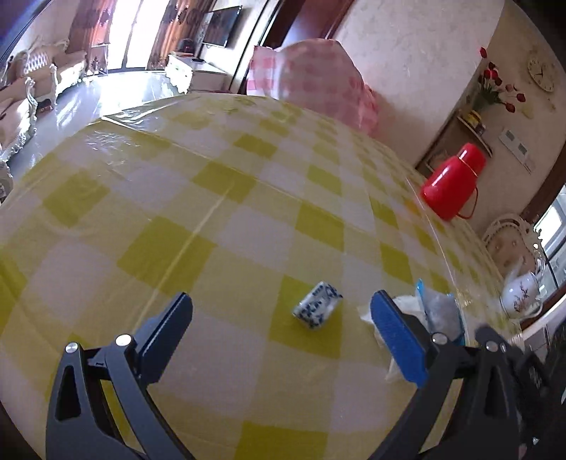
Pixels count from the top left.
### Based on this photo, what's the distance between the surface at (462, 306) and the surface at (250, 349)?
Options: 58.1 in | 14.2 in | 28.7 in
14.2 in

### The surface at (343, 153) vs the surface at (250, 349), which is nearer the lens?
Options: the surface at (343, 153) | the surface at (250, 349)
the surface at (250, 349)

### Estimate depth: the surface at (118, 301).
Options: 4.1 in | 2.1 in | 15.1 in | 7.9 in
4.1 in

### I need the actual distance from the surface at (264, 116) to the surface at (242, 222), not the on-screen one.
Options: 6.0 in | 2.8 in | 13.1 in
13.1 in

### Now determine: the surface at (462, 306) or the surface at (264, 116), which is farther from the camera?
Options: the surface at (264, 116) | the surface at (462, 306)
the surface at (264, 116)

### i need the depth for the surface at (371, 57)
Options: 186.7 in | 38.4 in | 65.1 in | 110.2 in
38.4 in

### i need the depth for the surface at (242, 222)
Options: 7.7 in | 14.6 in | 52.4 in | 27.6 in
7.7 in

